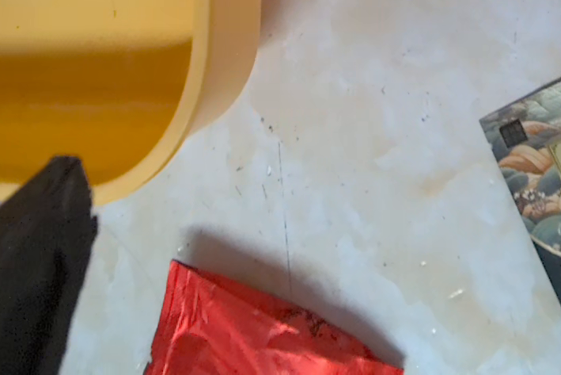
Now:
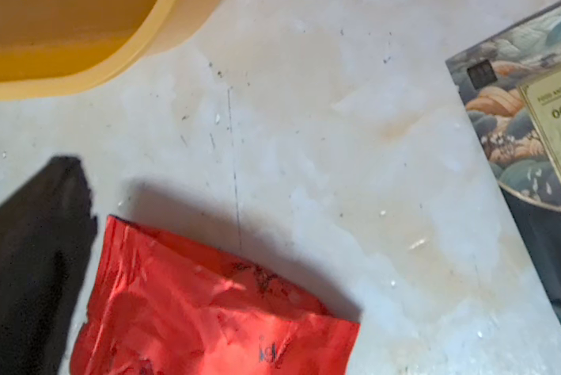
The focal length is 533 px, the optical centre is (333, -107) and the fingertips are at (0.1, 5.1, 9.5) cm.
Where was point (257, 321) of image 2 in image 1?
[310, 363]
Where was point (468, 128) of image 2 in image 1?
[502, 184]
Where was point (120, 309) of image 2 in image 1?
[183, 349]
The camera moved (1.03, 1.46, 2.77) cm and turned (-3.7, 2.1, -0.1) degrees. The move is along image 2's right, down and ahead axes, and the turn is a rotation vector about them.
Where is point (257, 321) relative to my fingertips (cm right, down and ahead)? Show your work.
Same point in image 1: (310, 363)
Lens distortion: small
With the camera's turn undone = (310, 363) rotated by (3.7, -2.1, 0.1) degrees = (291, 306)
Disparity in x = 291 - 257 = 34 px
Pixels from centre = 291 - 333 = -42 px
Depth = (focal length × move right - pixels from centre × move ahead) / disparity = (533 × 1.03 - (-42) × 2.77) / 34 = (548.99 - (-116.34)) / 34 = 665.33 / 34 = 19.6 cm
Right of the camera ≈ -2.8 cm
Down from the camera ≈ 14.7 cm
From the fingertips = (right, down, depth) - fingertips = (-2.8, 14.7, 19.6) - (0.1, 5.1, 9.5) = (-2.9, 9.6, 10.1) cm
Would closing now pinch that exact spot? no
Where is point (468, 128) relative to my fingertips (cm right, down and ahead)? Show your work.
Same point in image 1: (502, 184)
Lens distortion: small, but non-square pixels can throw off triangulation
Estimated depth ≈ 21.0 cm
Right of the camera ≈ 5.4 cm
Down from the camera ≈ 8.6 cm
From the fingertips = (right, down, depth) - fingertips = (5.4, 8.6, 21.0) - (0.1, 5.1, 9.5) = (5.3, 3.5, 11.5) cm
Would closing now pinch that exact spot? no
